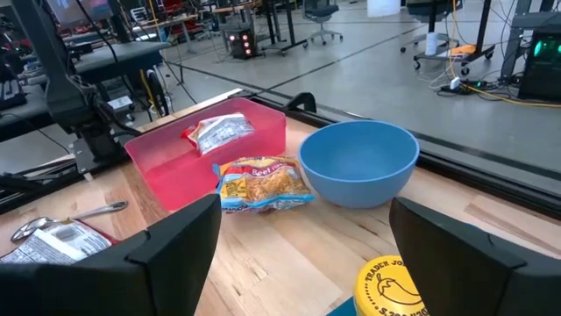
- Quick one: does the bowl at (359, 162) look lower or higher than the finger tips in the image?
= higher
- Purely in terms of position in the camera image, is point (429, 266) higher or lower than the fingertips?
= lower
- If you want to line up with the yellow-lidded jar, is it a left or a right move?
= right
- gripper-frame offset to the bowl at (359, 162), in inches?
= right by 4.2, then down by 4.0, then forward by 12.1
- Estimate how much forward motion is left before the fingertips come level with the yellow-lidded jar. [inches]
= 1.3
